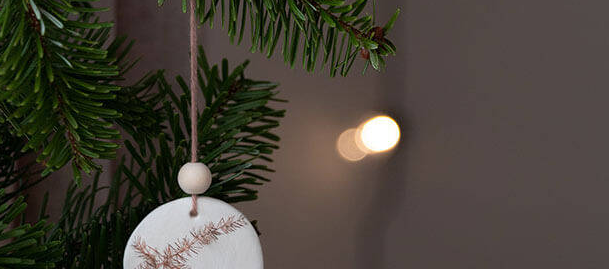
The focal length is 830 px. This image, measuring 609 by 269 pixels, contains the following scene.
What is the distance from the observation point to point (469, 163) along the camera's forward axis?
1253 mm

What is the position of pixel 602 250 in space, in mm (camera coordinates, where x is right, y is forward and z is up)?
(423, 1259, -164)

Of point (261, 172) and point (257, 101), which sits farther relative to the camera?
point (261, 172)

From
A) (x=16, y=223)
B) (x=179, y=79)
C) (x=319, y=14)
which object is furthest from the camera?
(x=16, y=223)

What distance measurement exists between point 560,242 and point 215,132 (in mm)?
887

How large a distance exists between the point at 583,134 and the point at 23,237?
0.99 meters

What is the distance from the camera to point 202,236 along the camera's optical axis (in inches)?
17.3

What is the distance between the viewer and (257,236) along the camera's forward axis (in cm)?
46

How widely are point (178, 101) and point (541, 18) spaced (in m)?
0.83

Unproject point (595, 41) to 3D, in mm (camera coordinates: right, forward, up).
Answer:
(410, 1226, 134)

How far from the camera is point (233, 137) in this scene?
494 mm

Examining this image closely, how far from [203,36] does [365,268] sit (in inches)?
16.9

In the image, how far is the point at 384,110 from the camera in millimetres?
1259

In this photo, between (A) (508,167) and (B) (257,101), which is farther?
(A) (508,167)

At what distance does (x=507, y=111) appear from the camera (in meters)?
1.24

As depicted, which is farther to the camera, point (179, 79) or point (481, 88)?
point (481, 88)

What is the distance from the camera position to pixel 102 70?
1.16 feet

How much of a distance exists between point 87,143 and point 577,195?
1.02 metres

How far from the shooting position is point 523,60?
1225mm

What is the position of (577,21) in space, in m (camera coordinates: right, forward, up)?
(0.38, 1.22, 0.16)

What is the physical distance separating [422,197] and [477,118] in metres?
0.14

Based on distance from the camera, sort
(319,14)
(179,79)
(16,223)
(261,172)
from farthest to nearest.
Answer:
(261,172) → (16,223) → (179,79) → (319,14)

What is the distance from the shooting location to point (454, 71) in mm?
1237
